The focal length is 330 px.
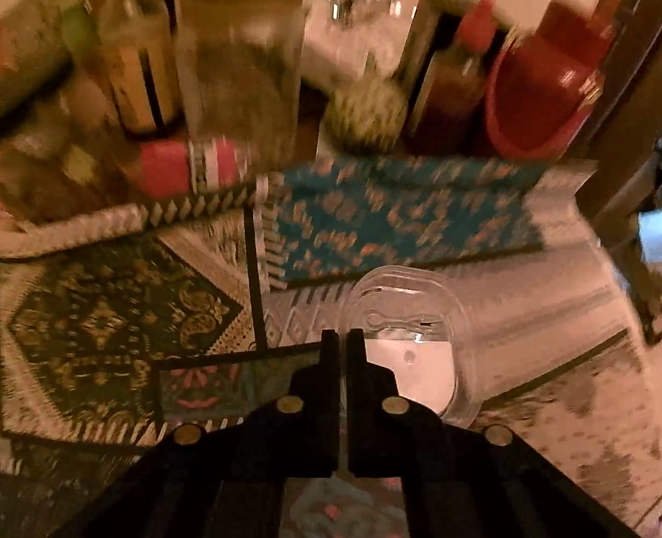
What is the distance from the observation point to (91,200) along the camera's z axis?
186mm

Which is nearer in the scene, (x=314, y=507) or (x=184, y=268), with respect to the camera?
(x=314, y=507)

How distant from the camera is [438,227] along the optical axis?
0.845 feet

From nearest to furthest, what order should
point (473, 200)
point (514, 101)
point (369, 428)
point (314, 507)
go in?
point (369, 428) < point (314, 507) < point (514, 101) < point (473, 200)

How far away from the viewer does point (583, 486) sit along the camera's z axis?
0.155 meters

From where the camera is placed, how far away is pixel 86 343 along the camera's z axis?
18.1cm

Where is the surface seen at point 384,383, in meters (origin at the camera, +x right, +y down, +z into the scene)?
(0.016, 0.035, 0.094)

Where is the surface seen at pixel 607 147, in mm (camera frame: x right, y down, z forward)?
(1213, -525, 990)

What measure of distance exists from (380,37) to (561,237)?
31.6cm

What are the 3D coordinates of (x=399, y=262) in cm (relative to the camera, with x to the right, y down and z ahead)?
(5.0, -0.5, 23.9)

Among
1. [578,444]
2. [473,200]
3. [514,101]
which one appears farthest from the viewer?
[473,200]

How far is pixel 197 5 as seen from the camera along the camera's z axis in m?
0.138

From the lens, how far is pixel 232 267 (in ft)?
0.730

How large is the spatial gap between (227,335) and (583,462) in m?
0.285

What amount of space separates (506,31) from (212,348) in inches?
13.16

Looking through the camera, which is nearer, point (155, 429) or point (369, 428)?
point (369, 428)

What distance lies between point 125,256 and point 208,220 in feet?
0.235

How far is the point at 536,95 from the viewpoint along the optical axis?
0.200m

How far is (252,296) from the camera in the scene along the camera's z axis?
0.215 meters

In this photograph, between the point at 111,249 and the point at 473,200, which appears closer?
the point at 111,249

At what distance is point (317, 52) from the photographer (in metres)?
0.233

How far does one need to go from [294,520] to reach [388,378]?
12.9 centimetres

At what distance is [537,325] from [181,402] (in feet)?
0.862
